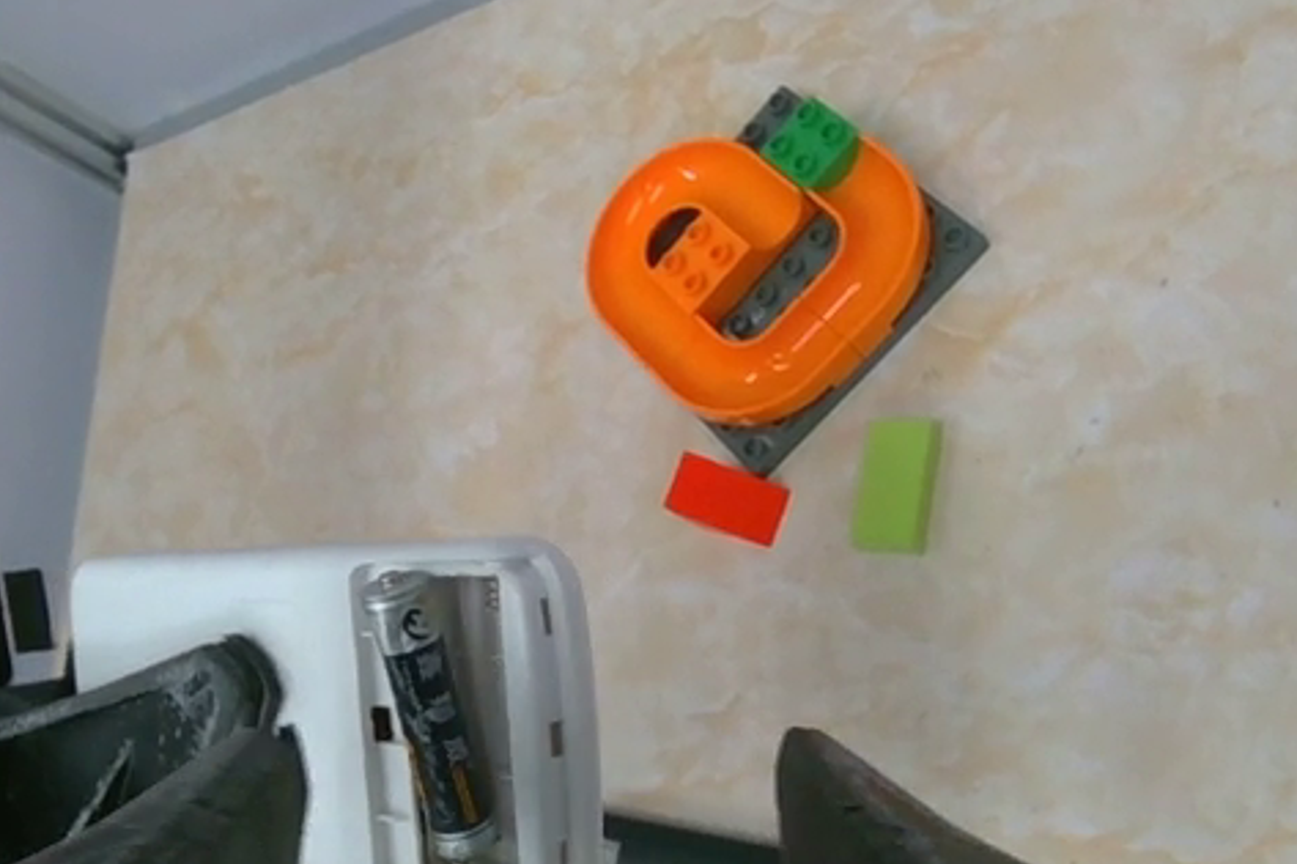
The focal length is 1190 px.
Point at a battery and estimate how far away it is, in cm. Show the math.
Position in the image: (396, 596)
Edge pixels: (394, 570), (471, 859)
Span in pixels = √((471 − 394)² + (859 − 570)²) = 299 px
True span ≈ 4.2 cm
Distance = focal length × true span ÷ span in pixels = 1190 × 4.2 ÷ 299 = 16.7 cm
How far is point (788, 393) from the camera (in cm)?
47.1
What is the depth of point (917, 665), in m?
0.445
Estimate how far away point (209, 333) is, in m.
0.727
